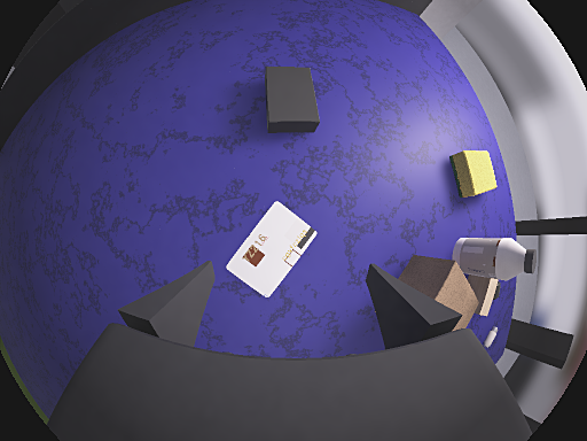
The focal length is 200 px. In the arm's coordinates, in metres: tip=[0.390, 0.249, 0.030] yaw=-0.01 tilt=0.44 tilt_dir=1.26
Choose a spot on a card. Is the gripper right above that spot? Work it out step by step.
Card: at (272, 249)
Spot straight below the gripper: (279, 255)
Offset right in the image ≈ -0.007 m
Offset up in the image ≈ 0.005 m
Image right, in the arm's axes = (cos(yaw), sin(yaw)) = (cos(-0.01), sin(-0.01)) = (1.000, -0.010)
Image up, in the arm's axes = (-sin(yaw), cos(yaw)) = (0.010, 1.000)
Move = offset right * image right + offset up * image up = -0.007 * (1.000, -0.010) + 0.005 * (0.010, 1.000) = (-0.007, 0.005) m
Goal = tip + move = (0.390, 0.249) + (-0.007, 0.005) = (0.383, 0.254) m
Distance to move = sqrt((-0.007)^2 + 0.005^2) = 0.009 m
Lined up (within 0.02 m)? 0.009 < 0.02, so yes
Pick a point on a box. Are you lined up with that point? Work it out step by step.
Box: at (290, 100)
Spot straight below the gripper: (279, 255)
Offset right in the image ≈ 0.005 m
Offset up in the image ≈ 0.158 m
Image right, in the arm's axes = (cos(yaw), sin(yaw)) = (cos(-0.01), sin(-0.01)) = (1.000, -0.010)
Image up, in the arm's axes = (-sin(yaw), cos(yaw)) = (0.010, 1.000)
Move = offset right * image right + offset up * image up = 0.005 * (1.000, -0.010) + 0.158 * (0.010, 1.000) = (0.007, 0.158) m
Goal = tip + move = (0.390, 0.249) + (0.007, 0.158) = (0.397, 0.407) m
Distance to move = sqrt(0.007^2 + 0.158^2) = 0.158 m
Lined up (within 0.02 m)? 0.158 >= 0.02, so no
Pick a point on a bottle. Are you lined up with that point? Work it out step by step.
Bottle: at (493, 257)
Spot straight below the gripper: (279, 255)
Offset right in the image ≈ 0.264 m
Offset up in the image ≈ -0.011 m
Image right, in the arm's axes = (cos(yaw), sin(yaw)) = (cos(-0.01), sin(-0.01)) = (1.000, -0.010)
Image up, in the arm's axes = (-sin(yaw), cos(yaw)) = (0.010, 1.000)
Move = offset right * image right + offset up * image up = 0.264 * (1.000, -0.010) + (-0.011) * (0.010, 1.000) = (0.264, -0.014) m
Goal = tip + move = (0.390, 0.249) + (0.264, -0.014) = (0.654, 0.235) m
Distance to move = sqrt(0.264^2 + (-0.014)^2) = 0.264 m
Lined up (within 0.02 m)? 0.264 >= 0.02, so no
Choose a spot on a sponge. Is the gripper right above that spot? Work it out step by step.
Sponge: at (472, 172)
Spot straight below the gripper: (279, 255)
Offset right in the image ≈ 0.288 m
Offset up in the image ≈ 0.113 m
Image right, in the arm's axes = (cos(yaw), sin(yaw)) = (cos(-0.01), sin(-0.01)) = (1.000, -0.010)
Image up, in the arm's axes = (-sin(yaw), cos(yaw)) = (0.010, 1.000)
Move = offset right * image right + offset up * image up = 0.288 * (1.000, -0.010) + 0.113 * (0.010, 1.000) = (0.289, 0.110) m
Goal = tip + move = (0.390, 0.249) + (0.289, 0.110) = (0.679, 0.359) m
Distance to move = sqrt(0.289^2 + 0.110^2) = 0.309 m
Lined up (within 0.02 m)? 0.309 >= 0.02, so no
